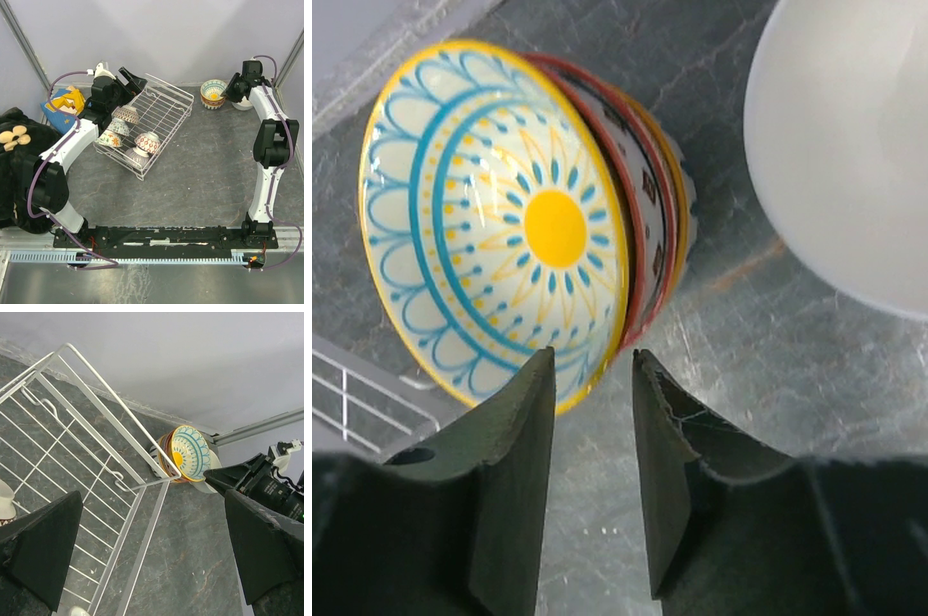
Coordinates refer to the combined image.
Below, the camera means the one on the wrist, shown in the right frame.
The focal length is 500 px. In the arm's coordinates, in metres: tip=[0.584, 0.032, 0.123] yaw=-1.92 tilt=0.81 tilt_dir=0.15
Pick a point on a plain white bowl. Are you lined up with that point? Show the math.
Plain white bowl: at (908, 141)
Going straight down, the gripper lands at: (599, 362)
Offset right in the image ≈ 0.081 m
Offset up in the image ≈ 0.069 m
Image right, in the arm's axes = (cos(yaw), sin(yaw)) = (cos(-1.92), sin(-1.92)) = (-0.342, -0.940)
Image up, in the arm's axes = (-sin(yaw), cos(yaw)) = (0.940, -0.342)
Move = offset right × image right + offset up × image up = 0.081 × (-0.342, -0.940) + 0.069 × (0.940, -0.342) = (0.037, -0.100) m
Target = tip + move = (0.584, 0.032) + (0.037, -0.100) = (0.621, -0.068) m
Distance to move = √(0.037² + (-0.100)²) = 0.107 m
Lined up (within 0.02 m)? 0.107 ≥ 0.02, so no
